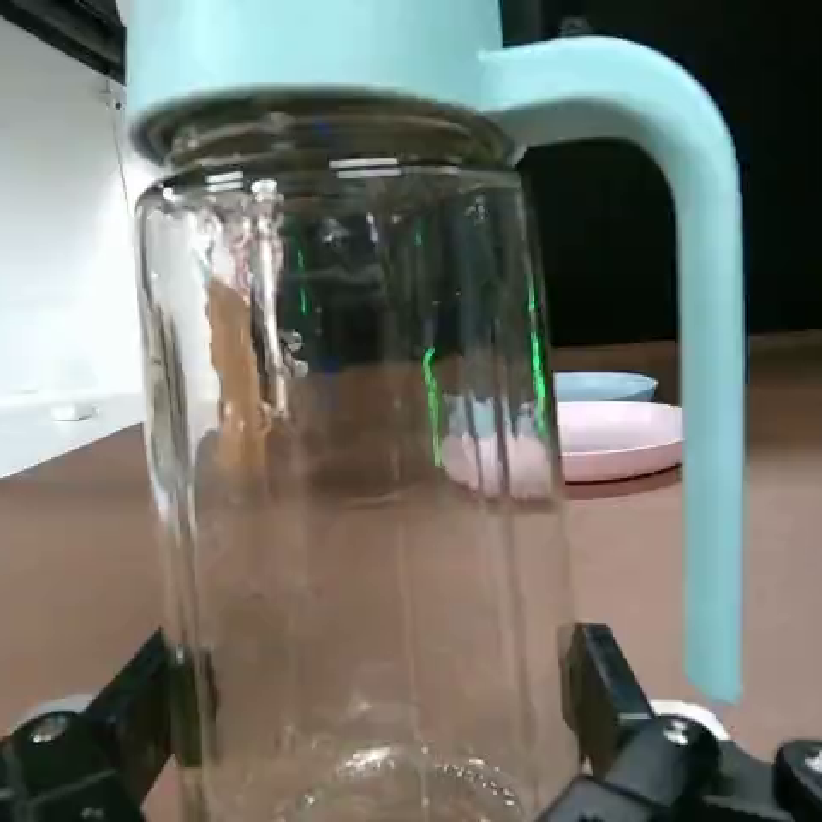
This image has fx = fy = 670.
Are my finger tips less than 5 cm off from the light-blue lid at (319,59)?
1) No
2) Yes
1)
